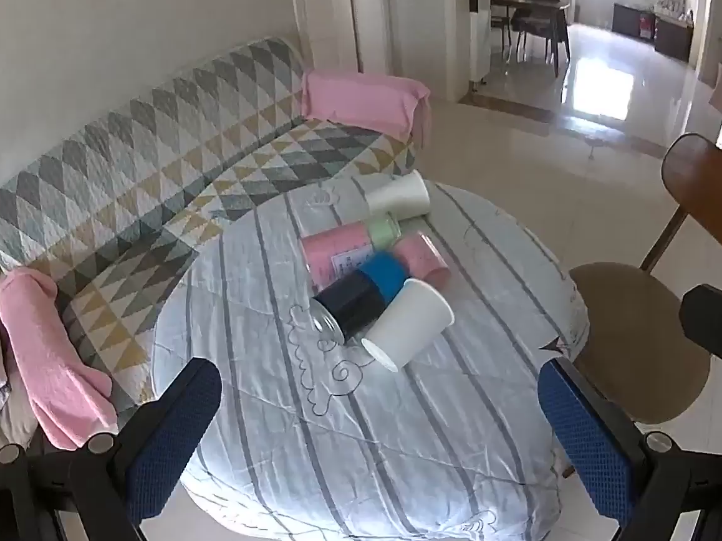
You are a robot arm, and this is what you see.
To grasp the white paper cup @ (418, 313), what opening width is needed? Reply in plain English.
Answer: 6.0 centimeters or so.
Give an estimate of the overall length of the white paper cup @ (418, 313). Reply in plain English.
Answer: 9.8 centimeters or so.
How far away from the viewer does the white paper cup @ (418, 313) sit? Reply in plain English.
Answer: That's 39.8 centimeters.
